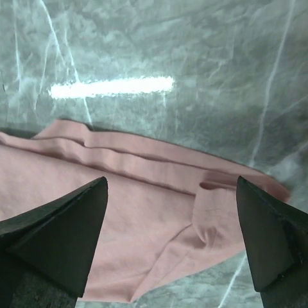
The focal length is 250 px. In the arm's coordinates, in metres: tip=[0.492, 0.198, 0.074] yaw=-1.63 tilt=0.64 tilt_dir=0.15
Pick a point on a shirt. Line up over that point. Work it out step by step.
Shirt: at (135, 221)
Going straight down, the gripper lands at: (184, 158)
Offset right in the picture ~ -0.044 m
Offset up in the picture ~ -0.060 m
Picture right, in the arm's axes = (cos(yaw), sin(yaw)) = (cos(-1.63), sin(-1.63)) = (-0.059, -0.998)
Picture up, in the arm's axes = (-sin(yaw), cos(yaw)) = (0.998, -0.059)
Move = offset right * picture right + offset up * picture up = -0.044 * (-0.059, -0.998) + (-0.060) * (0.998, -0.059) = (-0.057, 0.047) m
Target = tip + move = (0.492, 0.198) + (-0.057, 0.047) = (0.435, 0.245) m
Distance to move = sqrt((-0.057)**2 + 0.047**2) = 0.074 m
Already lined up (within 0.02 m)? 0.074 >= 0.02, so no
